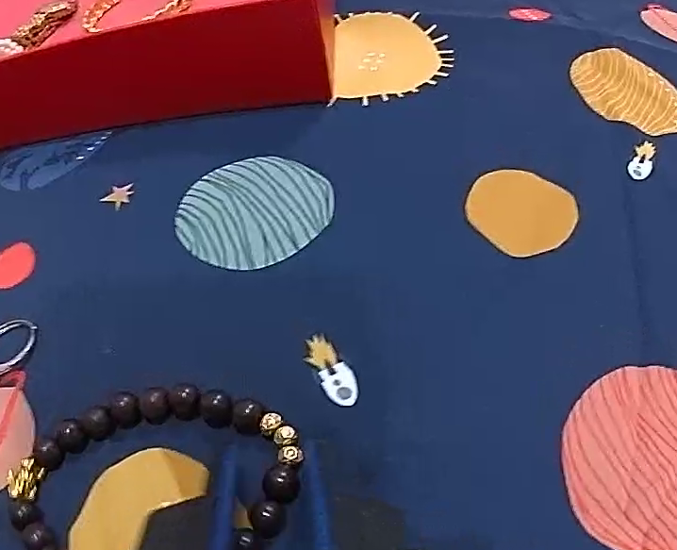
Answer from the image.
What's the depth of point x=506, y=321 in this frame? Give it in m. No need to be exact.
0.14 m.
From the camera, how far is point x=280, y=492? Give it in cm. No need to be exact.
12 cm.
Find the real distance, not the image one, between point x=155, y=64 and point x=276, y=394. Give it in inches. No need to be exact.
5 in.
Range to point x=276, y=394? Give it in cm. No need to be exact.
14 cm.
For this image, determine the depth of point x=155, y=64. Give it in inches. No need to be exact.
8 in.
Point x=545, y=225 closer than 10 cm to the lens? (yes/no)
No.
